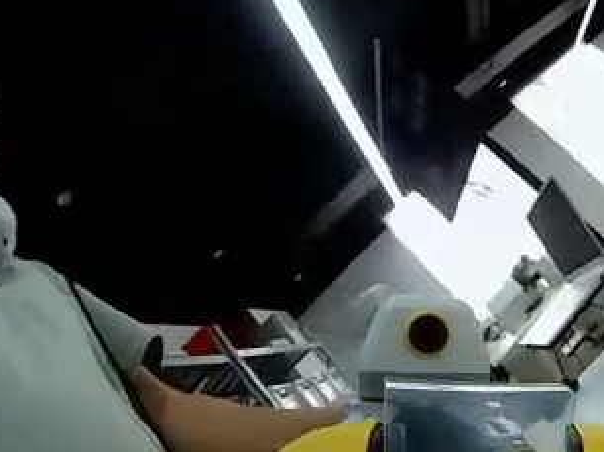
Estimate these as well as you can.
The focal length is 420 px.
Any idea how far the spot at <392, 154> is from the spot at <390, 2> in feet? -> 6.1
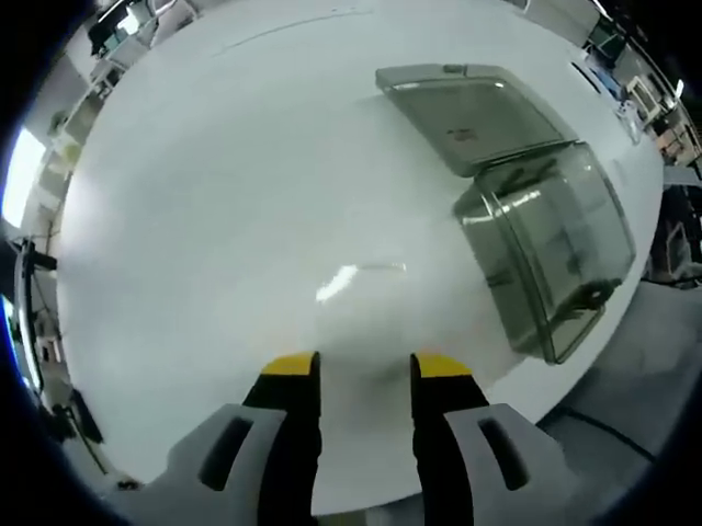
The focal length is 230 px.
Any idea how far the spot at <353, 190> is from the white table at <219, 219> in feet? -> 0.3
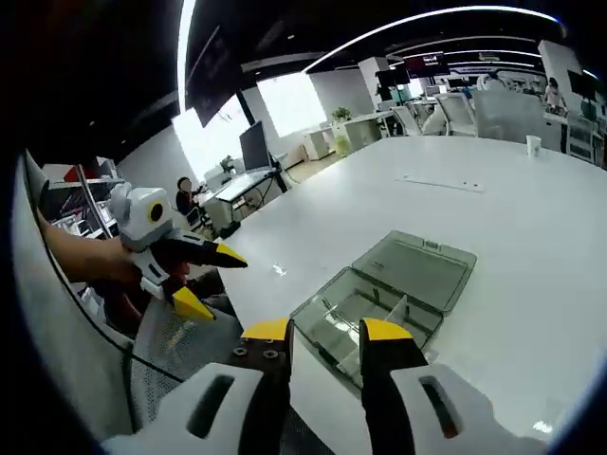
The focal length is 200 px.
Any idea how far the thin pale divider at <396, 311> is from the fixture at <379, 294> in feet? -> 0.2
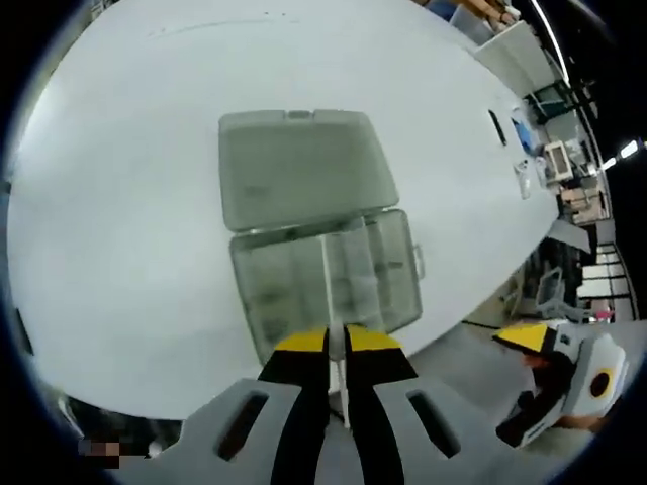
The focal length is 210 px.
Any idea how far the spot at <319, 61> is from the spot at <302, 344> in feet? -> 1.1
